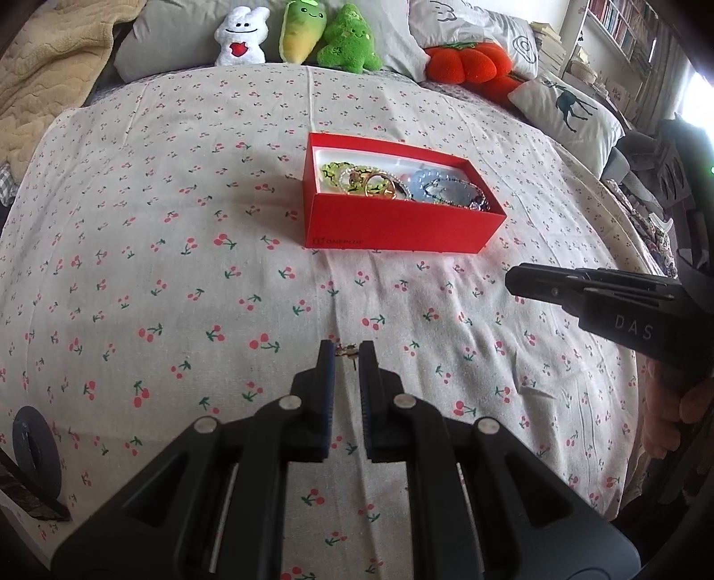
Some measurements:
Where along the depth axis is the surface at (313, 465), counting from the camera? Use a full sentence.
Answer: The distance from the camera to the surface at (313, 465) is 12.6 centimeters.
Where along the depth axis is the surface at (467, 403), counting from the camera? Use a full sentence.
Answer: The distance from the camera to the surface at (467, 403) is 16.5 centimeters.
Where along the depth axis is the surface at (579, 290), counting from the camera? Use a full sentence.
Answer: The distance from the camera to the surface at (579, 290) is 9.7 centimeters.
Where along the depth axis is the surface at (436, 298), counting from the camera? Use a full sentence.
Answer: The distance from the camera to the surface at (436, 298) is 21.4 centimeters.
